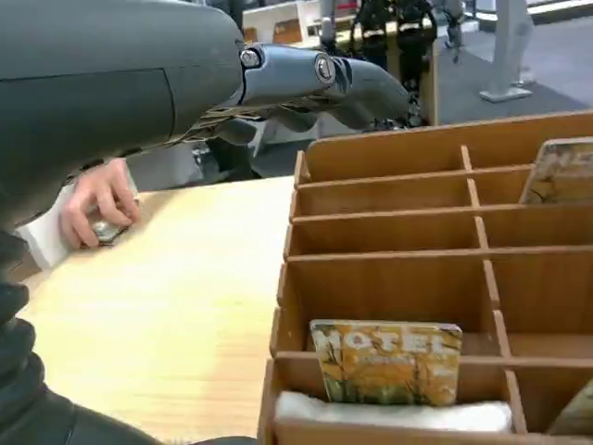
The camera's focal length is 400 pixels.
Q: What distance is the spot at [104, 217] from the camera at?
(1) 49.7 cm
(2) 80.1 cm
(3) 129.0 cm
(4) 30.8 cm
A: 1
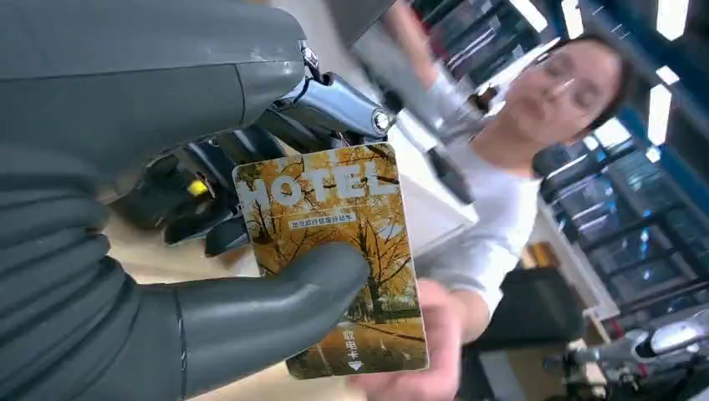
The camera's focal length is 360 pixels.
Q: What distance is the spot at [220, 271] from the camera at?
(1) 41.1 cm
(2) 85.5 cm
A: 1
